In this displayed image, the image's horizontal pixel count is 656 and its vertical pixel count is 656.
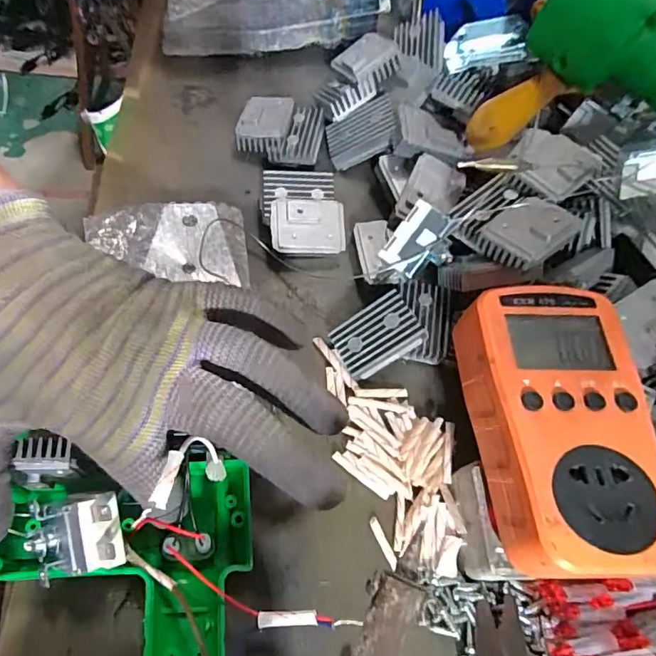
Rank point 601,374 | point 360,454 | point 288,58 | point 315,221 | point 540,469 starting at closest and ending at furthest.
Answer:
1. point 540,469
2. point 601,374
3. point 360,454
4. point 315,221
5. point 288,58

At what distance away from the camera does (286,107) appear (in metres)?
0.346

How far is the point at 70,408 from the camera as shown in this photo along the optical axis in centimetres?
15.7

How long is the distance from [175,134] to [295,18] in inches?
4.92

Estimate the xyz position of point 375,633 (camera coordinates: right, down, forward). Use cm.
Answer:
(1.2, 7.9, 11.6)

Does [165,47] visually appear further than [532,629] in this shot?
Yes

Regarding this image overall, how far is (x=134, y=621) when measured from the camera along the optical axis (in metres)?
0.190

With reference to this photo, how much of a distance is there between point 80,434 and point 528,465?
177 mm

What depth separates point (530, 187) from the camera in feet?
0.976

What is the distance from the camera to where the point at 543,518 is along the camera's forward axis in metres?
0.187

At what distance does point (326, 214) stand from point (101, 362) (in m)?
0.182

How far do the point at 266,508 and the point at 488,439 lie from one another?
11.0cm

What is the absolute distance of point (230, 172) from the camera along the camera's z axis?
1.092 feet

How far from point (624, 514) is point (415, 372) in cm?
12.1

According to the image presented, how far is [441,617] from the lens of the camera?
218 millimetres

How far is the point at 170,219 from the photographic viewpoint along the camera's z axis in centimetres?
27.4

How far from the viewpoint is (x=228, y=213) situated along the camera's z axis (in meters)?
0.293

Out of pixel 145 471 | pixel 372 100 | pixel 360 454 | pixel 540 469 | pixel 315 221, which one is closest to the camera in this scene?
pixel 145 471

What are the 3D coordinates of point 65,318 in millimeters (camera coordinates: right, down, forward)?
(-96, -3, 161)

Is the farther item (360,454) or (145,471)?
(360,454)

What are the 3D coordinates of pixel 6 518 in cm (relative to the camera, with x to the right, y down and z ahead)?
(-12.6, 7.4, 15.8)

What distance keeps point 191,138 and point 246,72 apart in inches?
3.15
